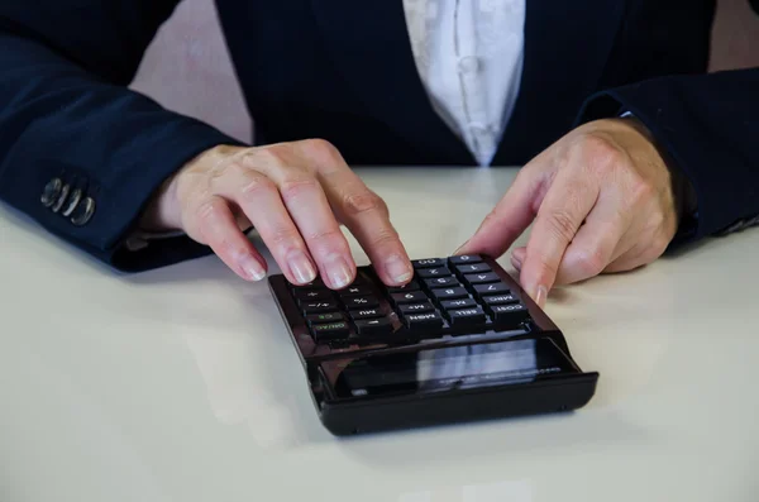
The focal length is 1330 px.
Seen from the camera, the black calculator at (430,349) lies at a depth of 52 cm.
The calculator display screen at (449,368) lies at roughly 51 cm from the camera.
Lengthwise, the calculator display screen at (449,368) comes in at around 9 cm.
